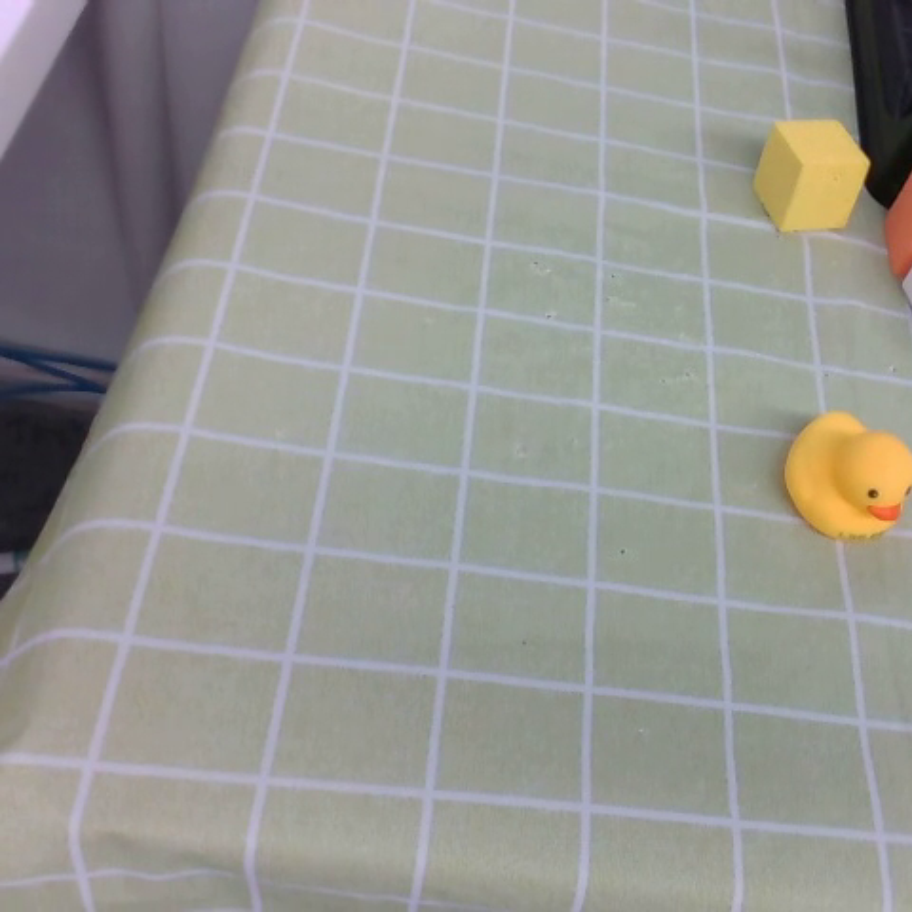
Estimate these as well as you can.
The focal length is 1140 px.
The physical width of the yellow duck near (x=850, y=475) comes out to 0.048m.
